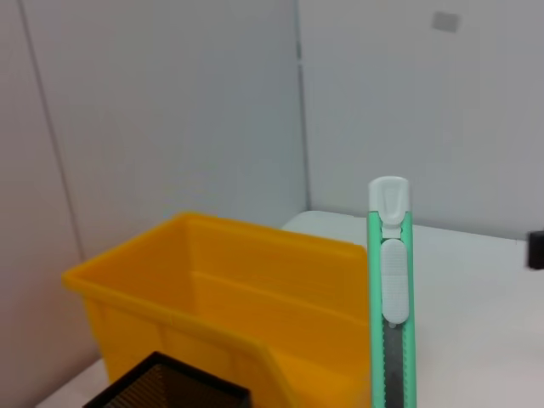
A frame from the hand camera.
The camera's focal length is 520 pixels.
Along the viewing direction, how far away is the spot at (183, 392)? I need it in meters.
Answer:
Roughly 0.304 m.
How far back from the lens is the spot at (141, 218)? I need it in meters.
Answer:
Roughly 0.525 m.
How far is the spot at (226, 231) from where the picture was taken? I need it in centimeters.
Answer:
Roughly 46.4 cm.
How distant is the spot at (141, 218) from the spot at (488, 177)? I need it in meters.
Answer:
Roughly 0.435 m.
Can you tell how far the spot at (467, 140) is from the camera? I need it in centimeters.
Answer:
Roughly 66.2 cm.
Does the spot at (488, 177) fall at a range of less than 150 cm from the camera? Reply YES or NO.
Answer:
YES.
